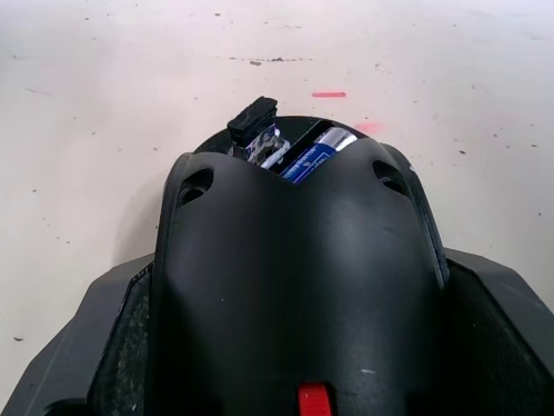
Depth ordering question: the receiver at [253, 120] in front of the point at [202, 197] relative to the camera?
No
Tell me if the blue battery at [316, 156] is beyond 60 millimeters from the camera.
Yes
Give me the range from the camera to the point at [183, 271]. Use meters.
~0.082 meters
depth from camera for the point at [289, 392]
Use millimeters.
~70 millimeters
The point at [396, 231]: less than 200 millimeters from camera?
Yes
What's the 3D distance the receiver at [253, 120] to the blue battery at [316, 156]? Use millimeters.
~23 millimeters
